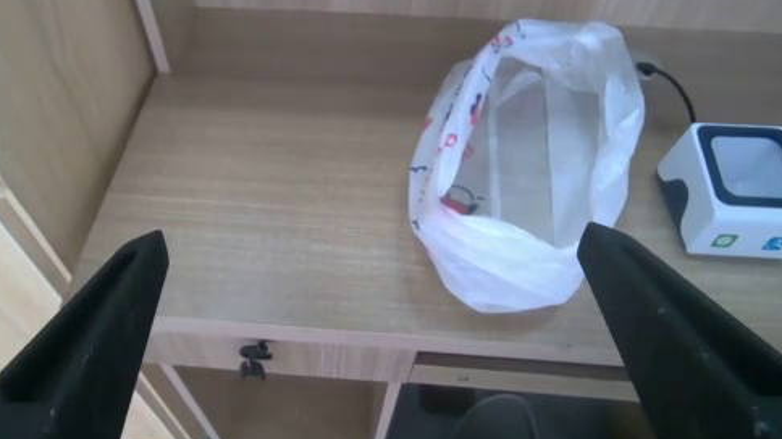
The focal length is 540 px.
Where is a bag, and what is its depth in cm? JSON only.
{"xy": [514, 146], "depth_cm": 57.9}
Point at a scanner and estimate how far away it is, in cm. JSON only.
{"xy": [740, 186], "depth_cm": 47.6}
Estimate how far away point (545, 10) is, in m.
0.701
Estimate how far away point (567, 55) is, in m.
0.591
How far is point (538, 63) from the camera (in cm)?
60.2
